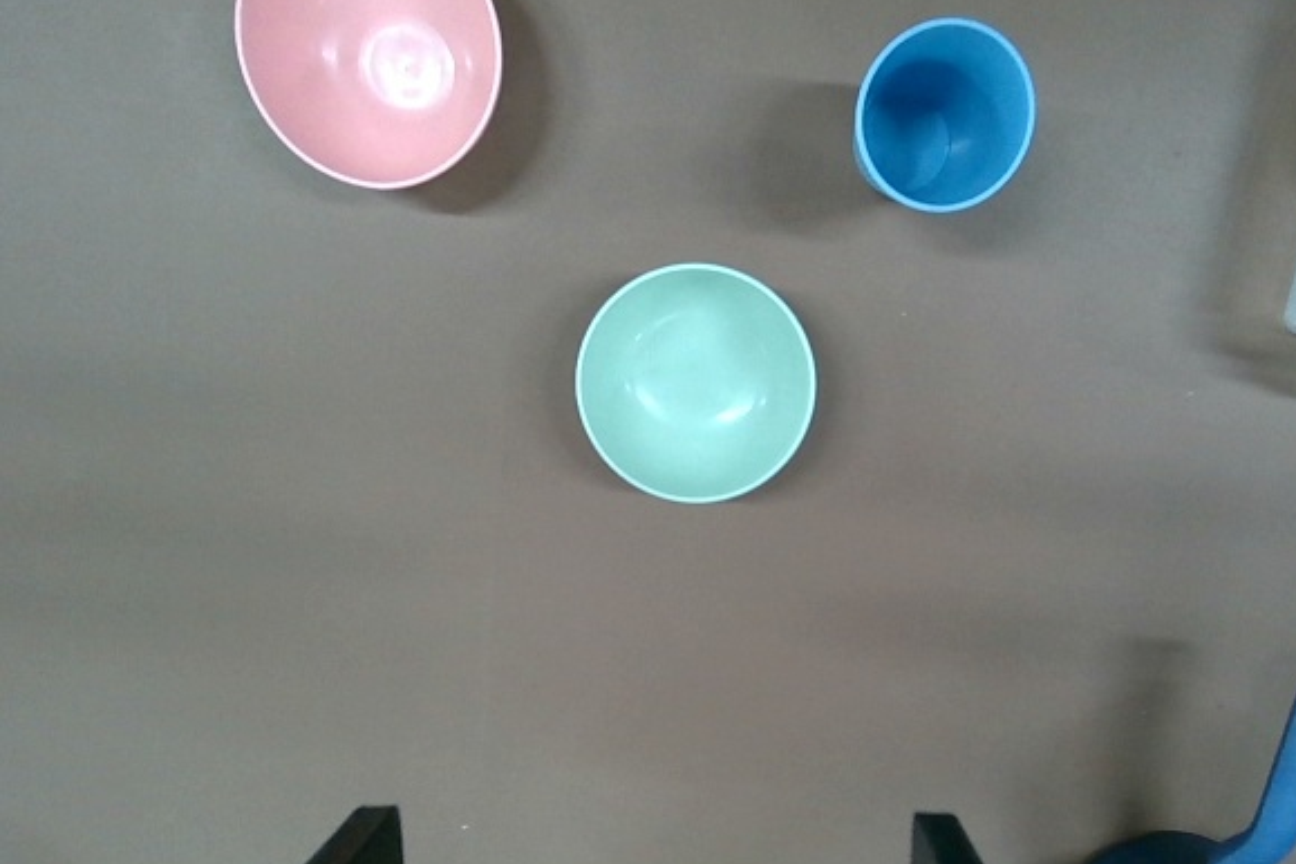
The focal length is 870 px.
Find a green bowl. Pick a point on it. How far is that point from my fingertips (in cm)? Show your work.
Where the fingertips would meet: at (664, 831), depth ≈ 16.4 cm
Green bowl: at (695, 361), depth ≈ 53.5 cm
Forward = object depth - fingertip depth = 53.5 - 16.4 = 37.1 cm
Right of the fingertips ≈ -0.6 cm
Down from the fingertips ≈ -15.5 cm
Straight-line distance = √(forward² + right² + down²) = √(37.1² + (-0.6)² + (-15.5)²) = 40.2 cm
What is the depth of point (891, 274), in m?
0.523
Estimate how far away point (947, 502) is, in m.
0.563
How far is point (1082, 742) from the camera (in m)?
0.611
